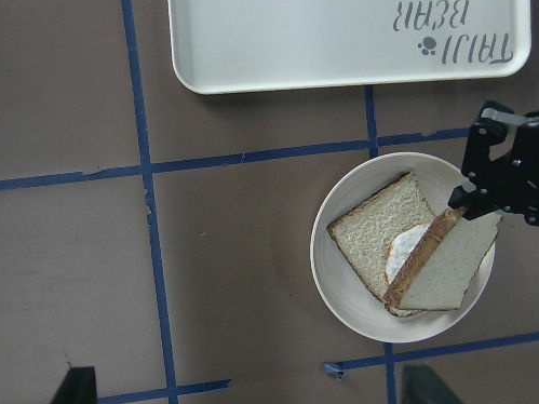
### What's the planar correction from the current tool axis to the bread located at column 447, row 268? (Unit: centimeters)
Go 21.7 cm to the right and 4.5 cm down.

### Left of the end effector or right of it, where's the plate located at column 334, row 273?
Right, as far as I can tell.

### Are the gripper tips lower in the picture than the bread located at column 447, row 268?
Yes.

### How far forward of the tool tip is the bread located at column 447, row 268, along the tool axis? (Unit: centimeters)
Estimated 31.9 cm.

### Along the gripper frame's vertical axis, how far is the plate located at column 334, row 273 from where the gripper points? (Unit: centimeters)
The TCP, moving up or down in the tool frame to center on the plate located at column 334, row 273, needs to go 6.3 cm down.

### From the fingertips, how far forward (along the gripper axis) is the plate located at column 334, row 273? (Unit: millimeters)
Roughly 366 mm.

